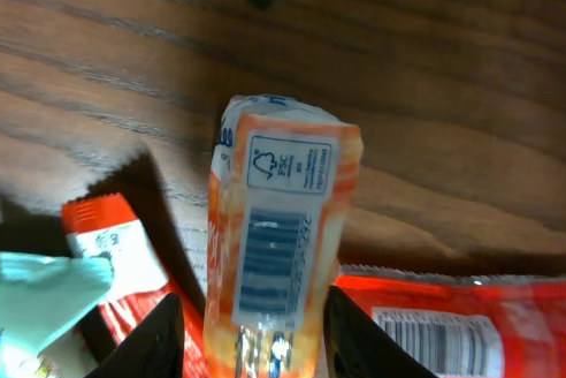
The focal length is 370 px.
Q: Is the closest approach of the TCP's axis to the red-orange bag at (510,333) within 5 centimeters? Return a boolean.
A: false
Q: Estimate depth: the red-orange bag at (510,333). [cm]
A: 13 centimeters, roughly.
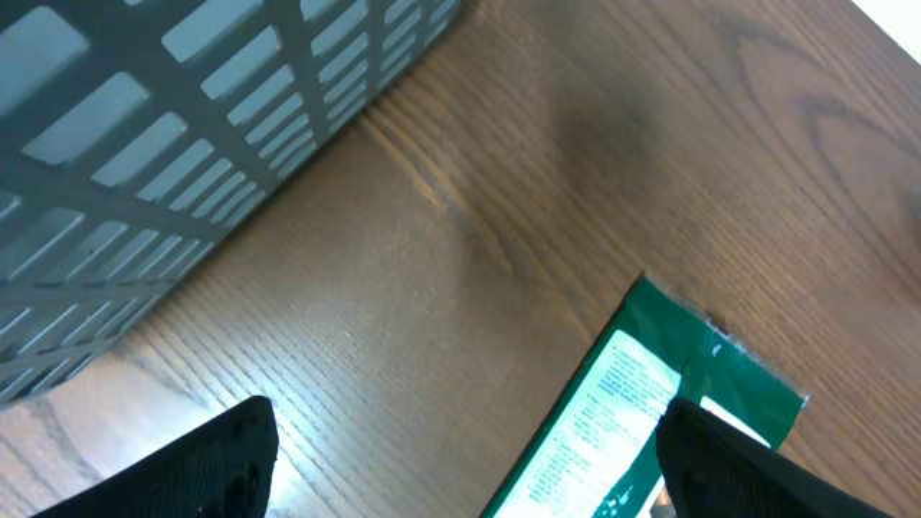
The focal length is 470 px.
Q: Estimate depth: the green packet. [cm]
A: 30 centimeters, roughly.
